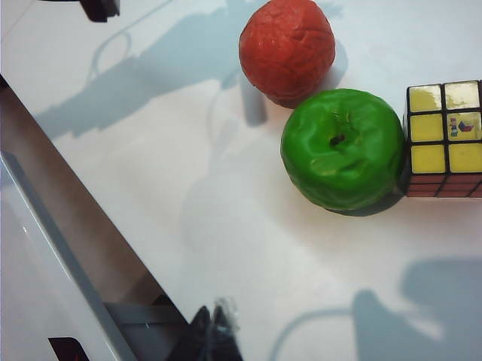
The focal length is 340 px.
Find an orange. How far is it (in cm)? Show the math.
Location: (288, 49)
Opposite edges: (248, 79), (327, 20)
Span in the image = √((327 - 248)² + (79 - 20)²) = 99 px
Actual span ≈ 7.2 cm
Distance from the camera = focal length × actual span / span in the image = 340 × 7.2 / 99 = 24.7 cm
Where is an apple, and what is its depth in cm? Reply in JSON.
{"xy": [343, 147], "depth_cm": 20.2}
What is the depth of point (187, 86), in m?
0.35
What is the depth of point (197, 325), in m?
0.09
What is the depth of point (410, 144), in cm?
20.0
